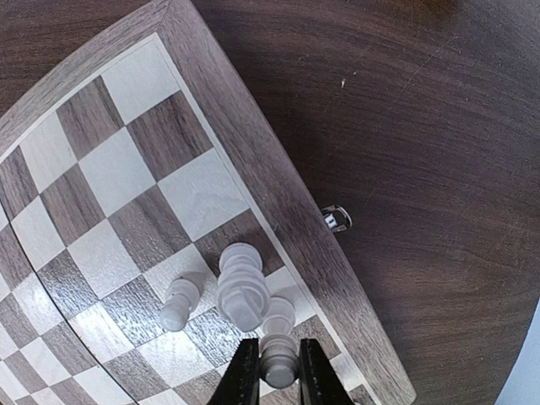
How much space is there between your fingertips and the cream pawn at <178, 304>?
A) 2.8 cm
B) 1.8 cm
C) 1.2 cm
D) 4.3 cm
D) 4.3 cm
